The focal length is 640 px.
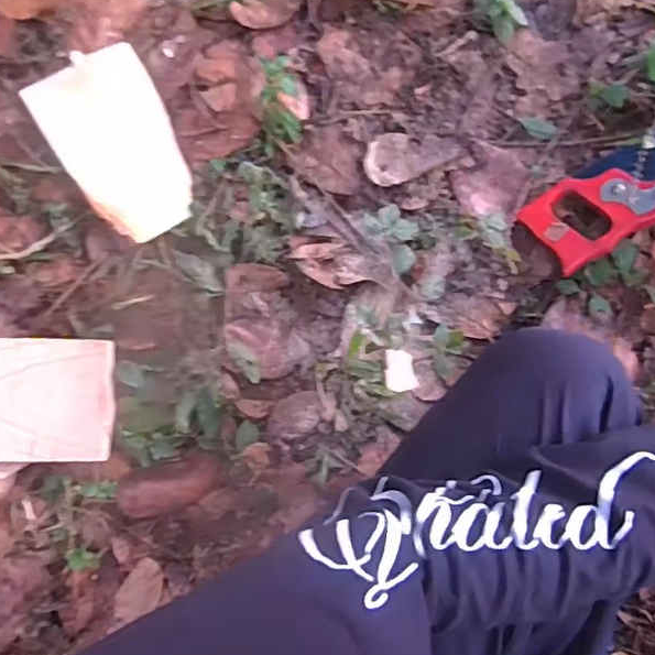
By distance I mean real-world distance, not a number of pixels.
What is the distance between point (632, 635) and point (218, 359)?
0.499m

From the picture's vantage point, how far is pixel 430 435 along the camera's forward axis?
46.0 centimetres

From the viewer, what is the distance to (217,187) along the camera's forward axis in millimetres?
728

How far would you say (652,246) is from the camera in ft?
2.049

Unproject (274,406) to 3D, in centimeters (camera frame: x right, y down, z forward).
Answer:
(-5.2, 8.3, 66.7)

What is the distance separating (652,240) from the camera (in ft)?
2.050

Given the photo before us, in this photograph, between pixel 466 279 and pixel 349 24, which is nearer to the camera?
pixel 466 279

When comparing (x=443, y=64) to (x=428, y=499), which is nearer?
(x=428, y=499)

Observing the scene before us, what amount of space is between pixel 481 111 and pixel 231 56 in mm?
283

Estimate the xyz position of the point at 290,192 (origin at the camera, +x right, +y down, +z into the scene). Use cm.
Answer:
(-3.7, -14.4, 70.9)

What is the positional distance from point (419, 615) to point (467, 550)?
4.7cm

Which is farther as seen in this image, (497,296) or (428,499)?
(497,296)

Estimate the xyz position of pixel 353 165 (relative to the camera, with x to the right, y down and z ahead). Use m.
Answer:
(0.032, -0.173, 0.707)

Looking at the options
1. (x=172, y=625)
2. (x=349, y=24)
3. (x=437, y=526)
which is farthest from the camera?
(x=349, y=24)

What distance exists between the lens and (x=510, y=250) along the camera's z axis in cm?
62.9

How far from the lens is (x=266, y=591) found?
0.267 meters

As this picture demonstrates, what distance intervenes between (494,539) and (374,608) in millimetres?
95

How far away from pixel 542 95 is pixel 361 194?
0.223 metres

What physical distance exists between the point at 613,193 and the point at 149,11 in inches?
21.44

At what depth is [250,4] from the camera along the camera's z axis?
73.3 centimetres

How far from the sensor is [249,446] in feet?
2.182

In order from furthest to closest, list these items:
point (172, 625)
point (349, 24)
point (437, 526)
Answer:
point (349, 24)
point (437, 526)
point (172, 625)

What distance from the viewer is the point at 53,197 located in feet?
2.384
